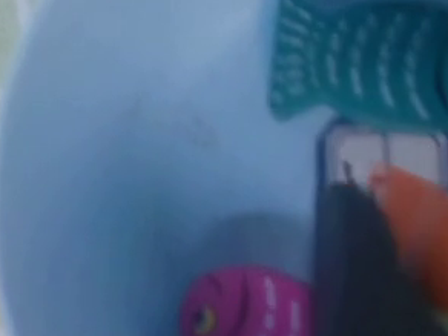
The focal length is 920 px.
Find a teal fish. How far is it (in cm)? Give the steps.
Pixel: (399, 65)
Edges: (384, 128), (396, 0)
Apparent span = sqrt((396 - 384)**2 + (128 - 0)**2) = 129 px
Physical span ~ 2.7 cm
Depth = focal length * physical span / apparent span = 920 * 2.7 / 129 = 19.3 cm
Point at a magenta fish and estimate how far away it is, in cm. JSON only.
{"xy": [246, 315], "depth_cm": 17.8}
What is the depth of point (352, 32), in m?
0.196
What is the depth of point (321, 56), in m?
0.197
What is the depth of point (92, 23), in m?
0.184
